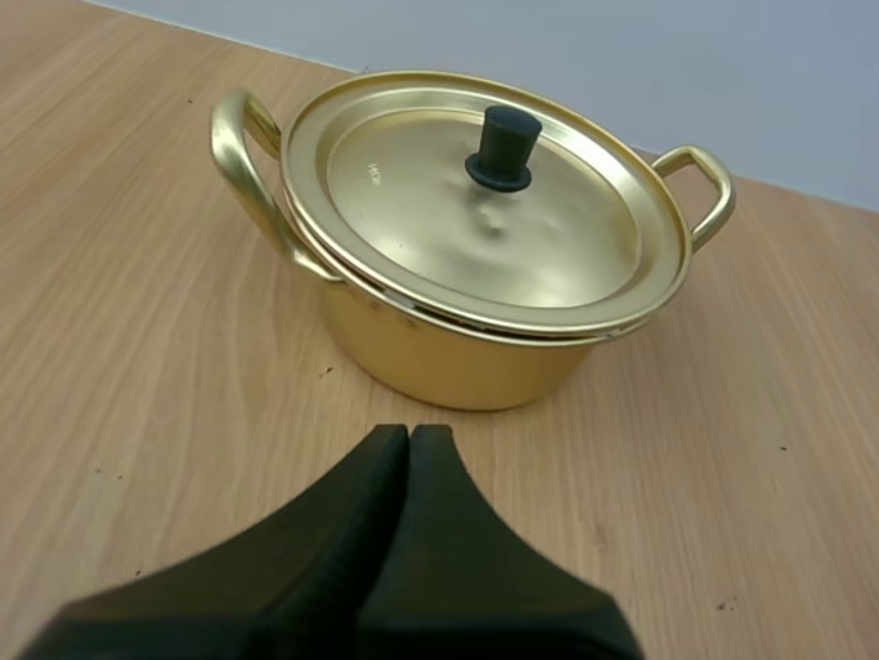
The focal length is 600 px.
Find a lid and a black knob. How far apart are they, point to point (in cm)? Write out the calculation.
Lid: at (464, 192), depth ≈ 22.4 cm
Black knob: at (508, 138), depth ≈ 22.1 cm
Difference across the image ≈ 2.5 cm
Depth difference = 22.4 - 22.1 = 0.3 cm
Total distance = √(difference across the image² + depth difference²) = √(2.5² + 0.3²) = 2.5 cm
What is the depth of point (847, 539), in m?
0.25
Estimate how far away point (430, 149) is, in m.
0.24
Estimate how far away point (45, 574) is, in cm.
16.8
